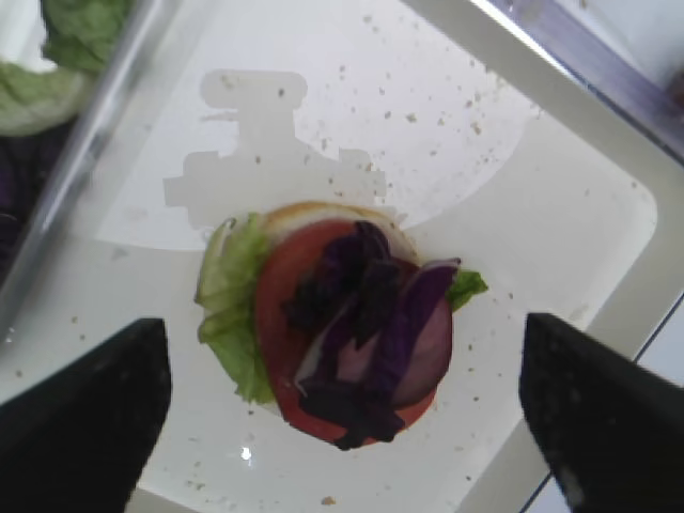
offset from gripper axis to the dark purple cabbage near [29, 157] (centimetres): 11.1 left / 2.7 up
L/R offset from the fingertips to the tomato slice near [283, 346] (centimetres): 2.2 left
end effector advance needed to reach the dark purple cabbage near [29, 157] (centimetres): 8.2
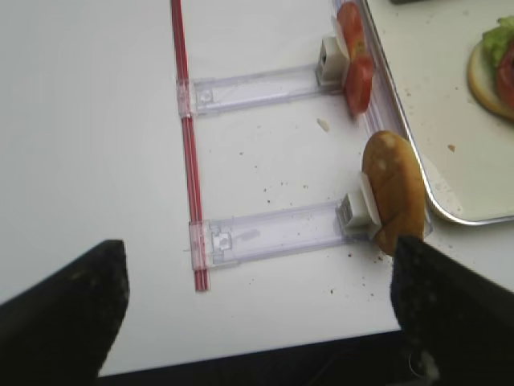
offset from gripper axis to the tomato slice near [359, 78] (centimetres): 8.2 right / 2.7 up
end effector advance needed to reach the tomato slice near [359, 78] (centimetres): 21.6
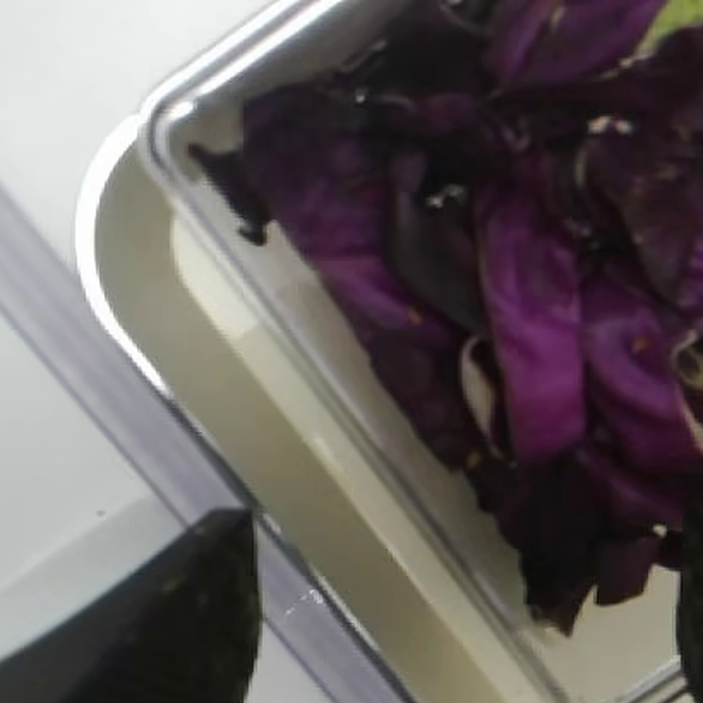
offset from gripper axis to the dark purple cabbage near [510, 187] (centimetres): 0.8 right / 4.5 up
end effector advance needed to reach the dark purple cabbage near [510, 187] (centimetres): 5.3
